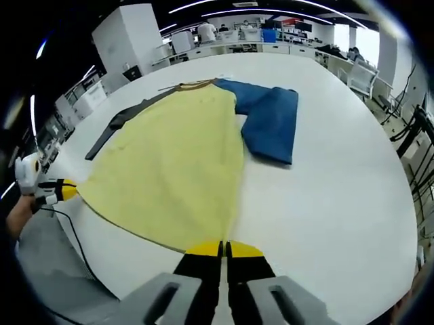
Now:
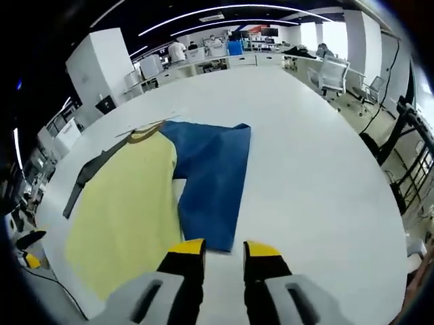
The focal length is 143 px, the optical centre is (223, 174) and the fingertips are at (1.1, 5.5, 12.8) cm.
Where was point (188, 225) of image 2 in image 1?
[253, 142]
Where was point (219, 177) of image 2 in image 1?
[279, 115]
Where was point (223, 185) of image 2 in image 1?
[281, 123]
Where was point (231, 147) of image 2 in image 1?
[286, 99]
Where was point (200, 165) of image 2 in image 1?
[259, 108]
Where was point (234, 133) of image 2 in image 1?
[286, 91]
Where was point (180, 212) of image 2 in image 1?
[245, 133]
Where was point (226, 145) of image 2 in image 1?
[281, 97]
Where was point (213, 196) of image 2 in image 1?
[274, 127]
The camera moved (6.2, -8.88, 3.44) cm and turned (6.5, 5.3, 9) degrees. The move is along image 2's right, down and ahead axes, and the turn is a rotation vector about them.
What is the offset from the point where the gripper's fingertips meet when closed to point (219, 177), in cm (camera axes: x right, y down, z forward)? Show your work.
In image 1: (279, 115)
Lens distortion: too large to triangulate
Estimated depth ~ 19.0 cm
Right of the camera = (x - centre x) * depth / focal length = (219 - 223) * 19.0 / 143 = -0.5 cm
Down from the camera = (y - centre y) * depth / focal length = (177 - 174) * 19.0 / 143 = 0.4 cm
Offset = (right, down, depth) - fingertips = (-0.5, 0.4, 19.0) - (1.1, 5.5, 12.8) = (-1.6, -5.1, 6.2) cm
Between the fingers? no
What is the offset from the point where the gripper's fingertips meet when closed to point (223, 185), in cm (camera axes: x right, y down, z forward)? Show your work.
In image 1: (281, 123)
Lens distortion: too large to triangulate
Estimated depth ~ 18.8 cm
Right of the camera = (x - centre x) * depth / focal length = (223 - 223) * 18.8 / 143 = 0.0 cm
Down from the camera = (y - centre y) * depth / focal length = (185 - 174) * 18.8 / 143 = 1.4 cm
Offset = (right, down, depth) - fingertips = (0.0, 1.4, 18.8) - (1.1, 5.5, 12.8) = (-1.1, -4.1, 6.0) cm
Between the fingers? no
